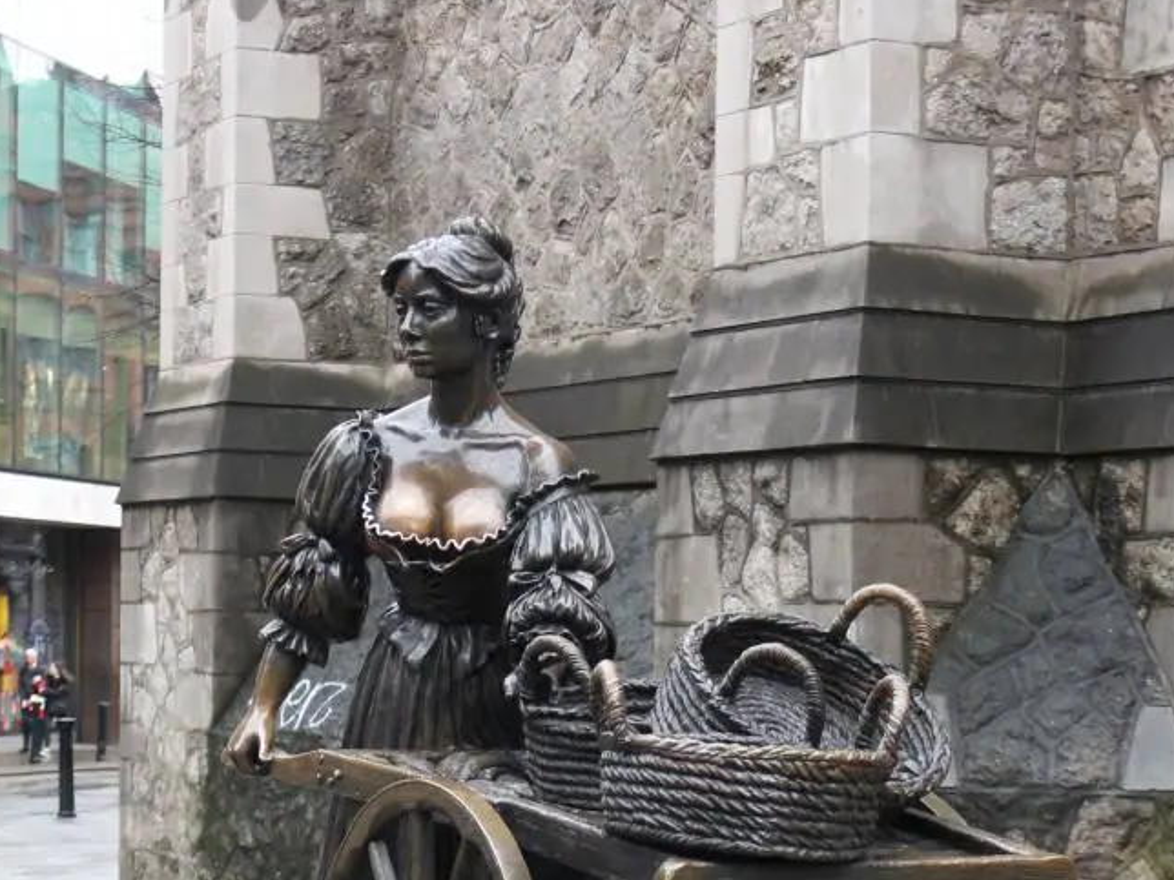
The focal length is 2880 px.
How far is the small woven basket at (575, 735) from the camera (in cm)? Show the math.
Edge pixels: (643, 679), (575, 810)
Actual size ≈ 26.4 cm
Size in the image = √((643 − 575)² + (810 − 679)²) = 148 px
Distance = focal length × actual size / size in the image = 2880 × 26.4 / 148 = 513.7 cm
